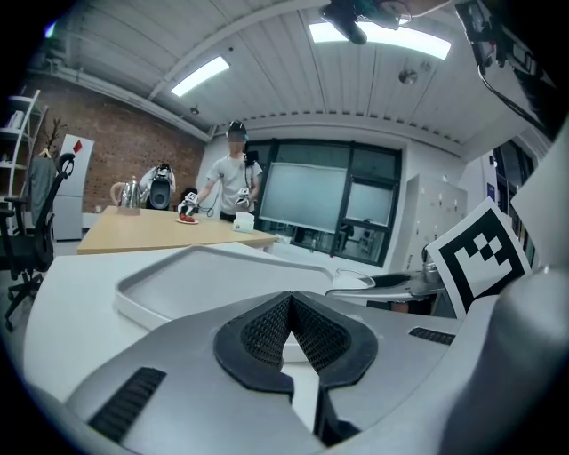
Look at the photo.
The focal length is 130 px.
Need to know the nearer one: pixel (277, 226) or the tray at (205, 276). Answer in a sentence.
Between pixel (277, 226) and the tray at (205, 276), the one more in the foreground is the tray at (205, 276).
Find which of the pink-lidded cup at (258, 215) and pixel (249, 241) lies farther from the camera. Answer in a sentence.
I'd need a view that shows the pink-lidded cup, and this one doesn't.
